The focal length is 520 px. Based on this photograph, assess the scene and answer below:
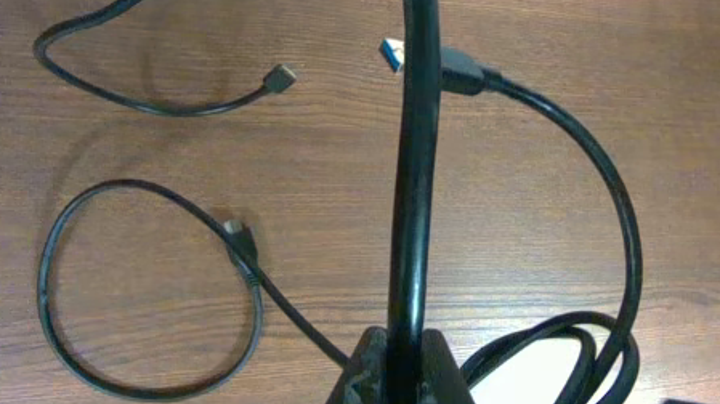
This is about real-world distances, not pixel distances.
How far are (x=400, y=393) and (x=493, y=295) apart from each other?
38.2cm

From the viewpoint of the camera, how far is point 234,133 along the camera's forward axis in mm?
400

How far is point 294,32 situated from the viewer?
40.8cm

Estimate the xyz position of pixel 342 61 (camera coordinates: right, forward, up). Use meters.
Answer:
(-0.014, 0.415, 0.112)

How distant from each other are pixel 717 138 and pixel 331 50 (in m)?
0.40

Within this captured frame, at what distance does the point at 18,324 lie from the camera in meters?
0.38

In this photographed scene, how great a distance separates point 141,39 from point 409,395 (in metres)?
0.38

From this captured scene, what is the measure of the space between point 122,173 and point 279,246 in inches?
4.79

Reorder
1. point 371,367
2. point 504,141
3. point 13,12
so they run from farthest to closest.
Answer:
point 504,141, point 13,12, point 371,367

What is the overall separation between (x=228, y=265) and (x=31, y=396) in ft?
0.49

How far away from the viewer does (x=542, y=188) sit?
0.45 metres

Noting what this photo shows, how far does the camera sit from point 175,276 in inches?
15.48

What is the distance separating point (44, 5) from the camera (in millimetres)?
376

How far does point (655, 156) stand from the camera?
0.47m

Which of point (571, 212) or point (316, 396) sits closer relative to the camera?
point (316, 396)

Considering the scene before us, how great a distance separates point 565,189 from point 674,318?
17.2 centimetres

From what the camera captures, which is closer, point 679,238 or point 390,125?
point 390,125

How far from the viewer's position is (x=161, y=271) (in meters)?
0.39

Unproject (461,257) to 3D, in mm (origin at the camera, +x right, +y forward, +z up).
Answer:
(85, 435, -46)

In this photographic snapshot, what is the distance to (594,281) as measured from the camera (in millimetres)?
460

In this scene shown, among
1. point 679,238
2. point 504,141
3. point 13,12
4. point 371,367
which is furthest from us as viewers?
point 679,238

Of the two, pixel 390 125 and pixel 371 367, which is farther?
pixel 390 125

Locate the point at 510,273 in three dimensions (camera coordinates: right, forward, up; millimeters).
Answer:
(131, 444, -62)
